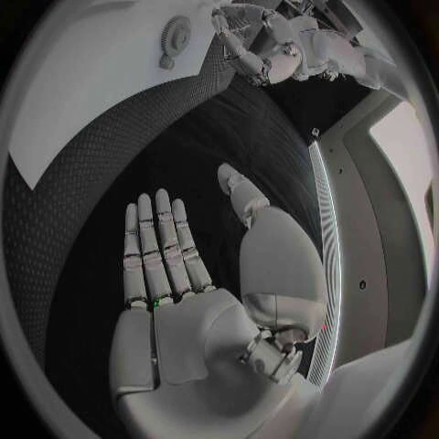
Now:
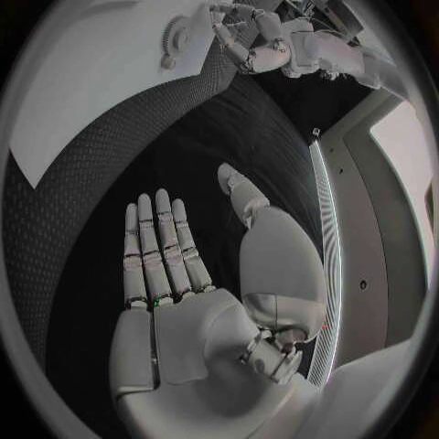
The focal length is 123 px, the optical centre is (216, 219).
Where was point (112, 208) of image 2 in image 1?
[110, 209]
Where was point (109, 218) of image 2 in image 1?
[107, 218]
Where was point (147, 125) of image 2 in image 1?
[146, 126]
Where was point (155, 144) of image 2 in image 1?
[153, 145]
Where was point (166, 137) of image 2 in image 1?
[165, 138]
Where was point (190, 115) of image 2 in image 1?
[189, 115]
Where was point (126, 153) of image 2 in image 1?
[125, 153]
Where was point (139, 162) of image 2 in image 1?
[138, 162]
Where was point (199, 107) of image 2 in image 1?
[199, 107]
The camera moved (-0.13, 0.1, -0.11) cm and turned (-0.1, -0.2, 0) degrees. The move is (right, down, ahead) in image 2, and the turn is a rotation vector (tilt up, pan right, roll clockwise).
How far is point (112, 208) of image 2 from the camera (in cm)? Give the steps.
Same point in image 1: (110, 209)
Lens distortion: too large to triangulate
Estimated depth ≈ 18.9 cm
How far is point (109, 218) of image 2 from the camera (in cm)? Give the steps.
Same point in image 1: (107, 218)
Lens distortion: too large to triangulate
Estimated depth ≈ 18.3 cm
